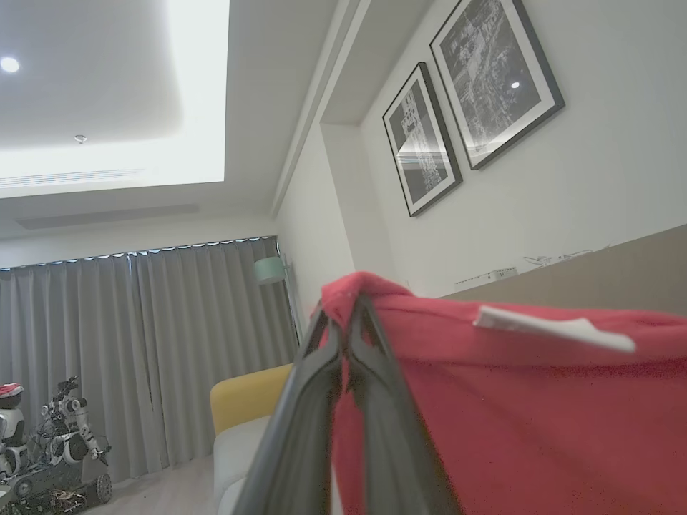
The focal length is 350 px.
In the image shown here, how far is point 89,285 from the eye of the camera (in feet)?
10.893

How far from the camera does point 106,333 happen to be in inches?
127.70

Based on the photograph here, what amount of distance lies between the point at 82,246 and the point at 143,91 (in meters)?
1.941

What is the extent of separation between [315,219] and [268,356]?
1798 mm

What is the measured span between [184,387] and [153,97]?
255.6cm

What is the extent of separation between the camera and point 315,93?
7.177 ft

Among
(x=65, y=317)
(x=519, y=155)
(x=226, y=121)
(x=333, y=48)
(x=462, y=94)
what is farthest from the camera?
(x=65, y=317)

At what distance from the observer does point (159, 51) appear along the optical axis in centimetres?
198.5

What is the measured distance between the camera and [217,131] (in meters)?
2.713

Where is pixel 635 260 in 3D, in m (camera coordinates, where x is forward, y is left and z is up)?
(0.716, -0.610, -0.005)

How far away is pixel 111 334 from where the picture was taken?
3255 millimetres

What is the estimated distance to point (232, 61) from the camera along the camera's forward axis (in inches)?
76.20

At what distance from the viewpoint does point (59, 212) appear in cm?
306.1

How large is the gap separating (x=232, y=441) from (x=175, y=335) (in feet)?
5.767

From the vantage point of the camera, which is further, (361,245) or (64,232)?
(64,232)

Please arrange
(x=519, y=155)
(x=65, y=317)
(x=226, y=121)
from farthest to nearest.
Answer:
(x=65, y=317)
(x=226, y=121)
(x=519, y=155)

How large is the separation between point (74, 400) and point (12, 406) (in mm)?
536

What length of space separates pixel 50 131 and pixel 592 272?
317.0 cm

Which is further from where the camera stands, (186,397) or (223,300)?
(223,300)

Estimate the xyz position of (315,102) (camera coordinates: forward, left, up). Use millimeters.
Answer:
(2244, 178, 977)

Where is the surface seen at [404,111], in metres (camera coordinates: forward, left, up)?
(1.830, -0.315, 0.749)

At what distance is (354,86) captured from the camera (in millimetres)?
2020

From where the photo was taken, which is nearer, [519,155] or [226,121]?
[519,155]
